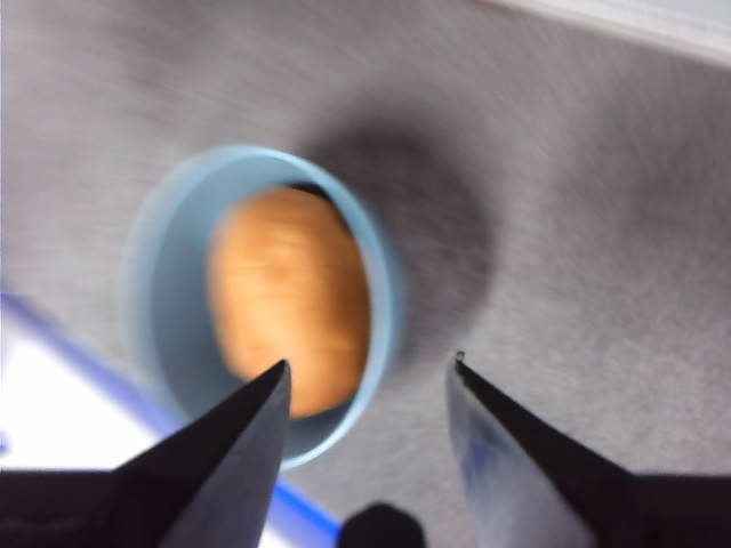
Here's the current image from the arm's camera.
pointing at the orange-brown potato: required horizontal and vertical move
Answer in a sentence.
Move 3.0 cm left and 0.2 cm up.
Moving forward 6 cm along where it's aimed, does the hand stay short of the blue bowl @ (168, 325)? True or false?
true
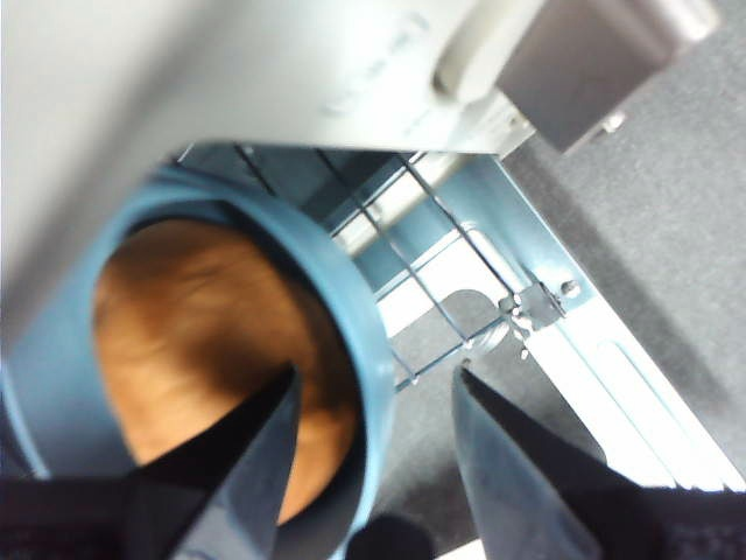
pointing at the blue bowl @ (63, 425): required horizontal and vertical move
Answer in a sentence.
Move 9.2 cm left and 2.2 cm down.
